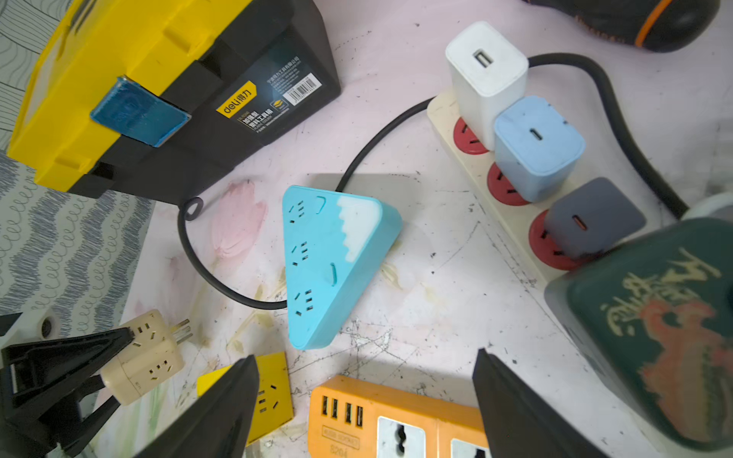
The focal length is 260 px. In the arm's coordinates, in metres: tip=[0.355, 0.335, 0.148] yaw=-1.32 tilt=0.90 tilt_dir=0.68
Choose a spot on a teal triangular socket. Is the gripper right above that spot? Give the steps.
Teal triangular socket: at (329, 262)
Spot straight below the gripper: (440, 343)
Error right in the image ≈ -0.075 m
Error up in the image ≈ 0.058 m
Image right, in the arm's axes = (cos(yaw), sin(yaw)) = (cos(-1.32), sin(-1.32)) = (0.248, -0.969)
Image up, in the arm's axes = (-sin(yaw), cos(yaw)) = (0.969, 0.248)
Move = error right × image right + error up × image up = -0.075 × (0.248, -0.969) + 0.058 × (0.969, 0.248) = (0.038, 0.087) m
Target = tip + move = (0.355, 0.335) + (0.038, 0.087) = (0.393, 0.422) m
Distance to move = √(0.038² + 0.087²) = 0.095 m
Lined up (within 0.02 m)? 0.095 ≥ 0.02, so no
